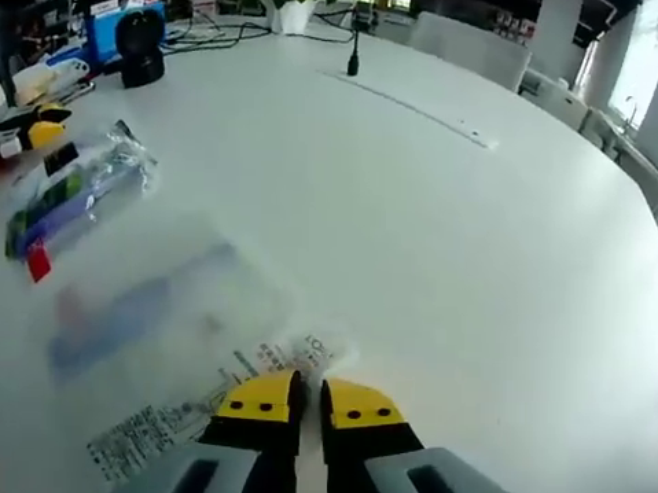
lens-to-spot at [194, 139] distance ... 0.25m
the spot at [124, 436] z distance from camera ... 0.09m
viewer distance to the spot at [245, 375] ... 0.12m
